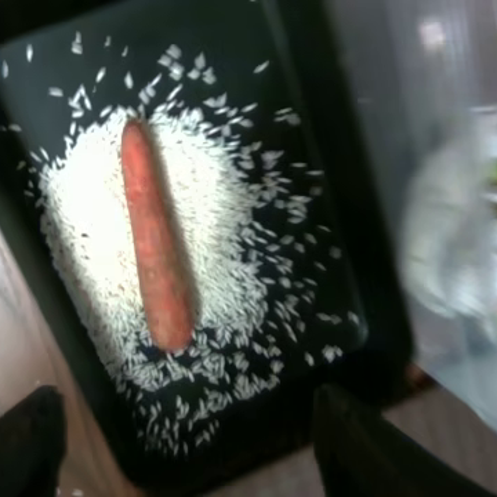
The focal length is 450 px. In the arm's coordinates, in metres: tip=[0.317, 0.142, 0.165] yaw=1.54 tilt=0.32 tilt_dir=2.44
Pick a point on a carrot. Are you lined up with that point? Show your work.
Carrot: pixel (160, 278)
Where the gripper would land: (124, 247)
Error right in the image ≈ 0.018 m
Error up in the image ≈ -0.013 m
Image right, in the arm's axes = (cos(yaw), sin(yaw)) = (cos(1.54), sin(1.54)) = (0.031, 1.000)
Image up, in the arm's axes = (-sin(yaw), cos(yaw)) = (-1.000, 0.031)
Move = error right · image right + error up · image up = 0.018 · (0.031, 1.000) + (-0.013) · (-1.000, 0.031) = (0.014, 0.018) m
Target = tip + move = (0.317, 0.142) + (0.014, 0.018) = (0.331, 0.160) m
Length of the move = √(0.014² + 0.018²) = 0.023 m
Lined up (within 0.02 m)? 0.023 ≥ 0.02, so no
